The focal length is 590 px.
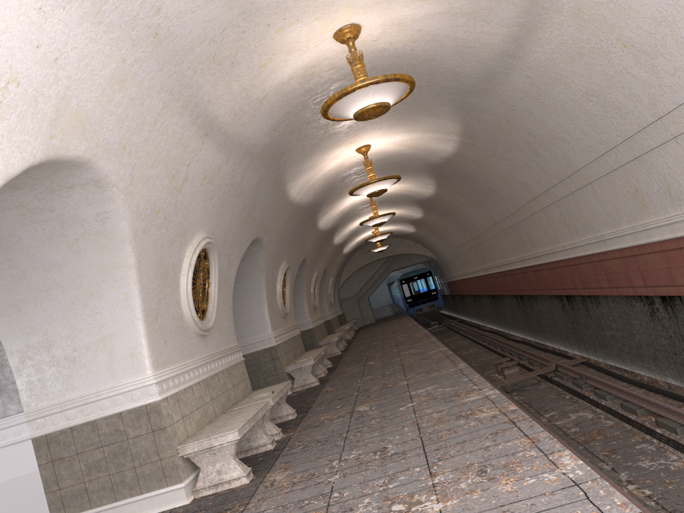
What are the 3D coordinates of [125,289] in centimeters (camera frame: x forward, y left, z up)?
(548, 200, -31)

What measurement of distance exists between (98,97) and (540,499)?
12.4ft

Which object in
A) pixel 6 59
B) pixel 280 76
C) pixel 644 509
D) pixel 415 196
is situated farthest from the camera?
pixel 415 196

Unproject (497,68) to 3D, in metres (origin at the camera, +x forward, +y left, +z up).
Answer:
(7.12, -1.87, 2.26)

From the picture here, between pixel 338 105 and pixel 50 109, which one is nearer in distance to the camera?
pixel 50 109

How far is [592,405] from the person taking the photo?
8.67m

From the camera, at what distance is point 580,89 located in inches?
259

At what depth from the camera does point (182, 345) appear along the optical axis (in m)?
6.47

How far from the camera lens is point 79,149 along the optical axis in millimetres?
4138

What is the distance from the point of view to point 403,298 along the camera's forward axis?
34014 mm

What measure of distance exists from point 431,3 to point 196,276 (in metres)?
4.01

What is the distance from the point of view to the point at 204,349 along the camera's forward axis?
7.19 metres

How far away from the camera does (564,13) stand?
5476mm

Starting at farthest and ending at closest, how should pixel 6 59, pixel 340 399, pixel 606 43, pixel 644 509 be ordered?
pixel 340 399
pixel 606 43
pixel 644 509
pixel 6 59

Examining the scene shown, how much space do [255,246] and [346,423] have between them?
4.56 metres

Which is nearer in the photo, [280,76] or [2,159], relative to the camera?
[2,159]

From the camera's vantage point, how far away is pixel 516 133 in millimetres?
8916

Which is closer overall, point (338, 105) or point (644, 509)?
point (644, 509)

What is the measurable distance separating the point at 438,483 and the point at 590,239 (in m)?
6.31

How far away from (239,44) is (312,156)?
4.66m

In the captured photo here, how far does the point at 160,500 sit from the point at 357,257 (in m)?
24.9

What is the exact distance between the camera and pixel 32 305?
5.49 metres

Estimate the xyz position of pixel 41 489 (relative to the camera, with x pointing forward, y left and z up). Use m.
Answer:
(5.54, 2.81, -2.18)
